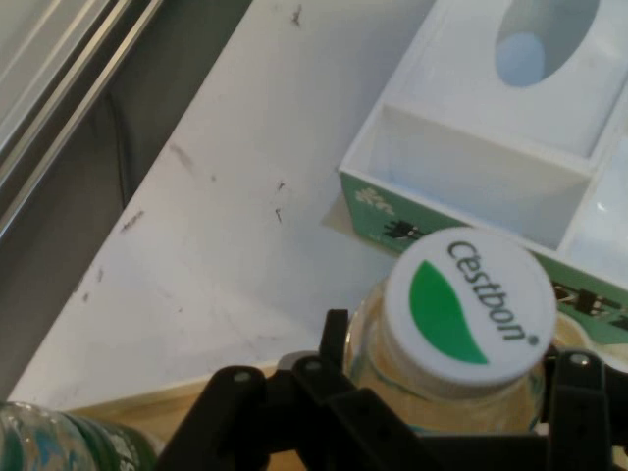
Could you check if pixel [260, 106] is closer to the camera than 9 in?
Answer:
no
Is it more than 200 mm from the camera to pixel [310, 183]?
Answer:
yes
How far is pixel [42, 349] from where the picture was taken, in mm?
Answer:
approx. 374 mm
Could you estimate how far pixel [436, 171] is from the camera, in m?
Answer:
approx. 0.324 m
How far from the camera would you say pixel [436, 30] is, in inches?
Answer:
approx. 12.2 in
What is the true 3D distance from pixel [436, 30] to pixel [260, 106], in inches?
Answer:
approx. 5.7 in
